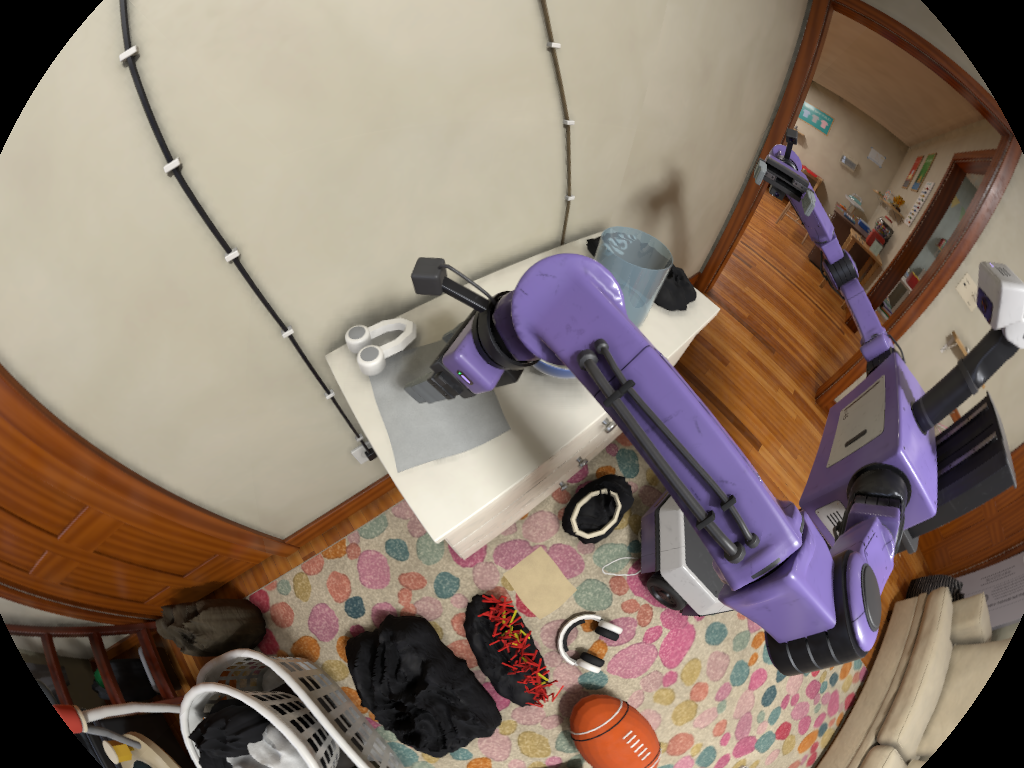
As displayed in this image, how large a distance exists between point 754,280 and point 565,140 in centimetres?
244.5

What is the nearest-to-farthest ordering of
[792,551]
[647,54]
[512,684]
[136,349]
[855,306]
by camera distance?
[792,551], [136,349], [647,54], [855,306], [512,684]

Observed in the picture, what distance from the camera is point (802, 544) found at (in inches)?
5.20

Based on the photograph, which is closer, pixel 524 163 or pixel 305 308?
pixel 305 308

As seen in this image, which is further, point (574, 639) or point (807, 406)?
point (807, 406)

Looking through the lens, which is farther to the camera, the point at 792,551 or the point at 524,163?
the point at 524,163

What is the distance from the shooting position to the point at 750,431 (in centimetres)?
134.3

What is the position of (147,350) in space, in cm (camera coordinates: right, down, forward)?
(-50.3, -4.6, 26.9)

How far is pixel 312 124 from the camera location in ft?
0.860

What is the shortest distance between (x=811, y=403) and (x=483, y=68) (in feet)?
7.403

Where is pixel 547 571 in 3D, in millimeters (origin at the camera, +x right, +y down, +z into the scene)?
(116, 610, 981)

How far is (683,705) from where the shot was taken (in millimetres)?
688

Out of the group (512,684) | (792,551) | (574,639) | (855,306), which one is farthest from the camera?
(574,639)

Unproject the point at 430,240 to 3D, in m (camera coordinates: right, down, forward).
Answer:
(-0.137, -0.241, 0.522)

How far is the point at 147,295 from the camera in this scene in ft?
0.765

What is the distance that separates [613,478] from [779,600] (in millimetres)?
989

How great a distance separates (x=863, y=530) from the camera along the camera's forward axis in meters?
0.201

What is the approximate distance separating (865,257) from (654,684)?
4.290 metres

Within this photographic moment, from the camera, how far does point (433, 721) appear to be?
55.6cm

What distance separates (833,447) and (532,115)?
2.709 feet

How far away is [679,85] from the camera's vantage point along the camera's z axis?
538 millimetres

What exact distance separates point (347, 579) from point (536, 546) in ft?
2.122

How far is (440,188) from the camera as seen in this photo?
45.6 centimetres
